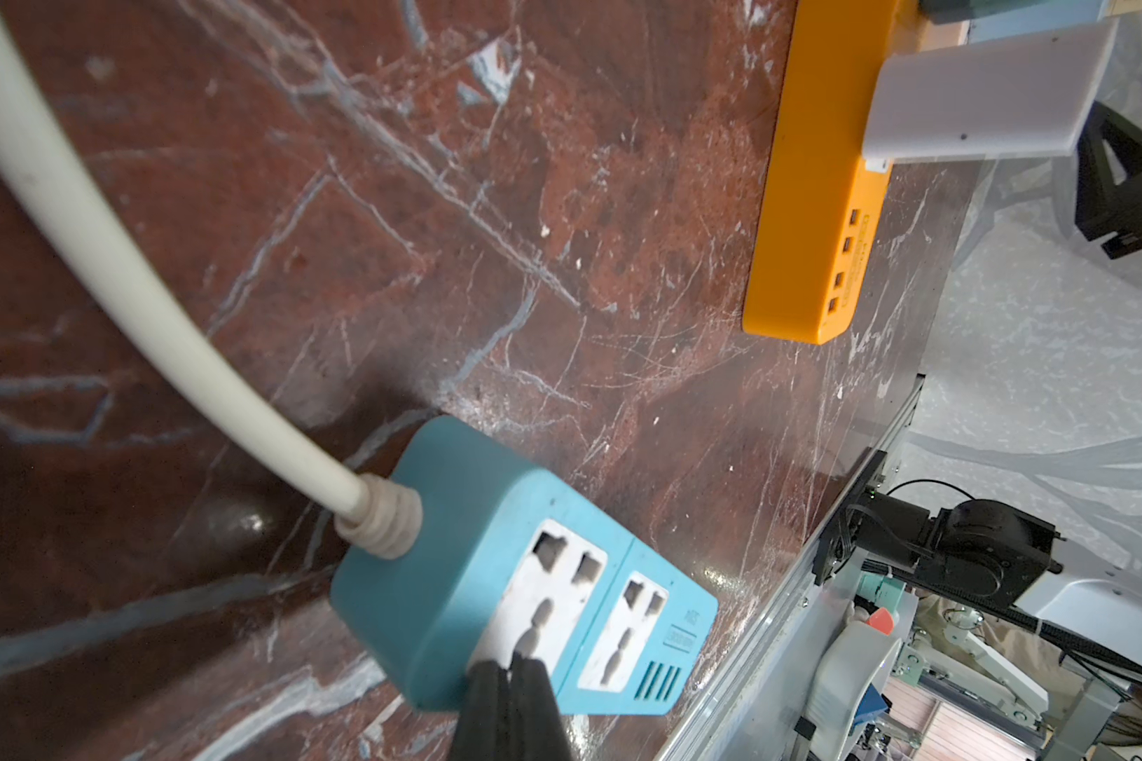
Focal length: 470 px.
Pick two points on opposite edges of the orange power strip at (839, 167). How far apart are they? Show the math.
True span ~ 4.9 cm
Endpoints: (772, 156), (889, 176)
Apparent span = sqrt((889 - 772)**2 + (176 - 156)**2) = 119 px
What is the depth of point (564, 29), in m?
0.10
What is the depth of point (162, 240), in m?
0.07
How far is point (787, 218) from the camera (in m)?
0.18
